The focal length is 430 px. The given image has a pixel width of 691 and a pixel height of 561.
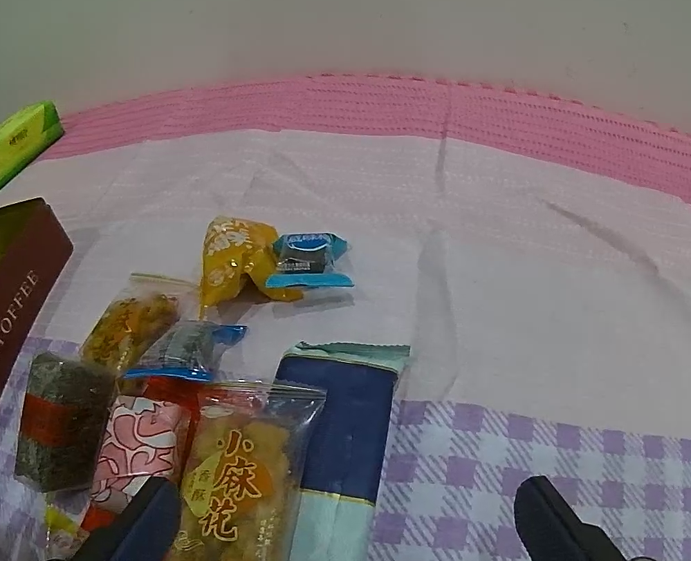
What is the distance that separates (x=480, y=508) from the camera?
0.486ft

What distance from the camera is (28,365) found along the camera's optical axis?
0.701ft

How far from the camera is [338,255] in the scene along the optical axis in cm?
25.0

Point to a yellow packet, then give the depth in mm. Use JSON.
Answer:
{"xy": [233, 264], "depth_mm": 209}

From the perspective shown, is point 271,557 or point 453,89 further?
point 453,89

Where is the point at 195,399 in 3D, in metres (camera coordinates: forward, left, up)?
(0.162, 0.062, -0.047)

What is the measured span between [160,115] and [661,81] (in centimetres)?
57.7

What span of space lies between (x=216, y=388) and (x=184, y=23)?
477 mm

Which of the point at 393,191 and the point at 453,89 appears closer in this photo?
the point at 393,191

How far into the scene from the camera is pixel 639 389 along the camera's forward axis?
179mm

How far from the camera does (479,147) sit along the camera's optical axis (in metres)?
0.335

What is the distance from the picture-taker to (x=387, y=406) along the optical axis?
169 millimetres

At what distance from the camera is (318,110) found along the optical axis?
1.309ft

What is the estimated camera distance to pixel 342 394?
0.558 feet

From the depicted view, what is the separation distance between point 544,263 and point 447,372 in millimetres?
103

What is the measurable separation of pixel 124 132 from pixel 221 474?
0.445 metres

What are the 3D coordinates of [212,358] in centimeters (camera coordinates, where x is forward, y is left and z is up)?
(19.1, 6.3, -3.5)

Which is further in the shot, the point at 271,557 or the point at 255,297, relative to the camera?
the point at 255,297

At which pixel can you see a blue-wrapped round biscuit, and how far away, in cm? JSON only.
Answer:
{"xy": [309, 261], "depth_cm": 22.0}
